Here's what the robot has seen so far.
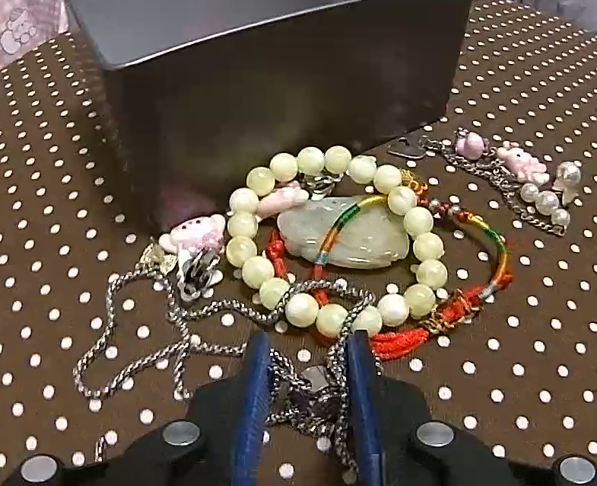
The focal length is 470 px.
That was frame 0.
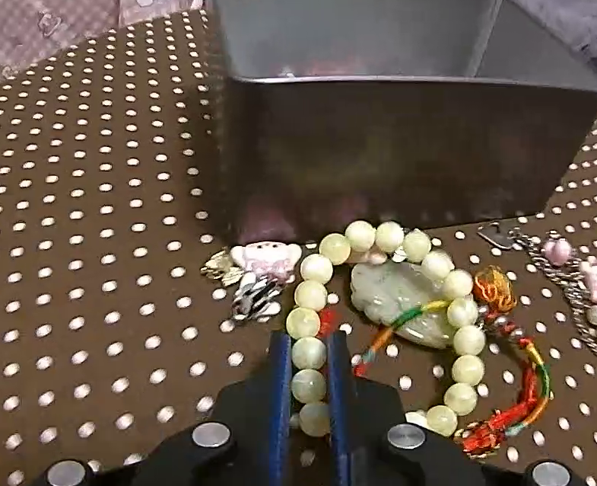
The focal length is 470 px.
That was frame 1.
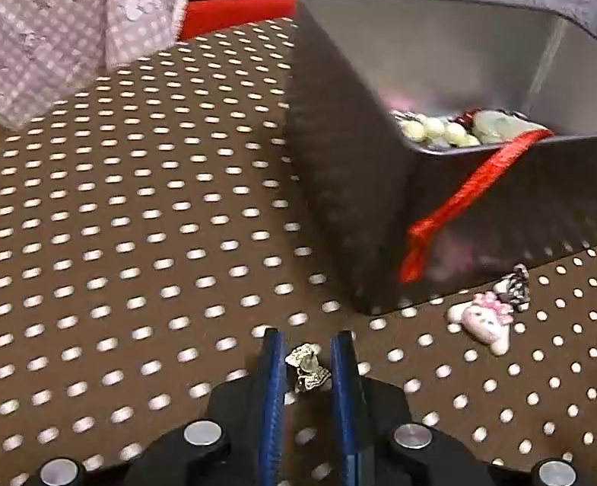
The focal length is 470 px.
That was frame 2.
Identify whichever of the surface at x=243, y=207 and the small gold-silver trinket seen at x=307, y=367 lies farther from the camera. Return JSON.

{"answer": "surface at x=243, y=207"}

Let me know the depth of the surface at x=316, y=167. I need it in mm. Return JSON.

{"answer_mm": 161}

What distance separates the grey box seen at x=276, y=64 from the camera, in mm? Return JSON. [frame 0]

{"answer_mm": 131}

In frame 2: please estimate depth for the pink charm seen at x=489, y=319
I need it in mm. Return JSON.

{"answer_mm": 144}

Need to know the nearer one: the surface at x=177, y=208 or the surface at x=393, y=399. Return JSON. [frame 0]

{"answer": "surface at x=393, y=399"}

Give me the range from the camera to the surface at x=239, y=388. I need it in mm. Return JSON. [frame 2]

{"answer_mm": 97}

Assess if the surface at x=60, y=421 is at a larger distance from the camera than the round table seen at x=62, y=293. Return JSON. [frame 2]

{"answer": false}

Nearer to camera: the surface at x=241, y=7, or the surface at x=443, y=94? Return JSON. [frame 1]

{"answer": "surface at x=443, y=94"}

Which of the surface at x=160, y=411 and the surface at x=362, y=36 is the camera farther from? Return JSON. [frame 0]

{"answer": "surface at x=362, y=36"}

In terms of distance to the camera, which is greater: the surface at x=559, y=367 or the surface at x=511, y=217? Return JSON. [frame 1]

{"answer": "surface at x=511, y=217"}

